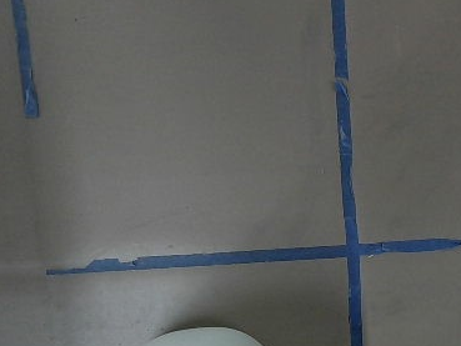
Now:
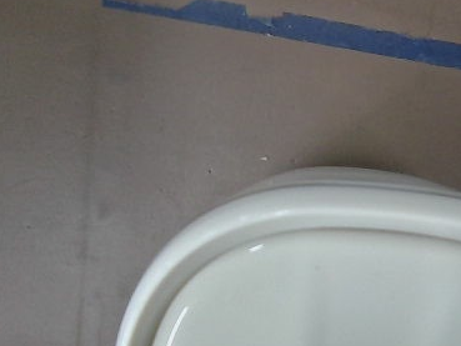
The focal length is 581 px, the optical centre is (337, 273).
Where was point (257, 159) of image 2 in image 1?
[143, 332]
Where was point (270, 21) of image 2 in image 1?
[132, 263]
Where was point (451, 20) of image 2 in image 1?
[224, 241]
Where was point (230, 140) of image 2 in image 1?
[126, 325]
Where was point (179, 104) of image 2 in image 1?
[95, 313]
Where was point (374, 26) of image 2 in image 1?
[185, 253]
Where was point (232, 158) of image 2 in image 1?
[129, 334]
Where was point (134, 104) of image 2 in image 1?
[72, 318]
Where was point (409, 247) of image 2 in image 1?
out of view
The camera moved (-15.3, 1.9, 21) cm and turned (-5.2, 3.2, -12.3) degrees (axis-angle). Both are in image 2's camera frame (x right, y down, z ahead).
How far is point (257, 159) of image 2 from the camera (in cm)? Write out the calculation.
Match in image 1: (143, 332)
Lens distortion: small
With the camera's turn undone = (143, 332) rotated by (5.2, -3.2, 12.3) degrees = (104, 233)
Parallax in x = 104 - 257 = -153 px
Pixels from centre = 104 - 337 = -233 px
Depth = (focal length * move right - pixels from centre * move ahead) / parallax = (581 * (-15.3) - (-233) * 21) / (-153) = (-8889.3 - (-4893)) / (-153) = -3996.3 / (-153) = 26.1 cm
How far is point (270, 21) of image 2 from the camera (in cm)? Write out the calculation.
Match in image 1: (132, 263)
Lens distortion: small
With the camera's turn undone = (132, 263) rotated by (5.2, -3.2, 12.3) degrees = (106, 161)
Parallax in x = 106 - 270 = -164 px
Pixels from centre = 106 - 337 = -231 px
Depth = (focal length * move right - pixels from centre * move ahead) / parallax = (581 * (-15.3) - (-231) * 21) / (-164) = (-8889.3 - (-4851)) / (-164) = -4038.3 / (-164) = 24.6 cm
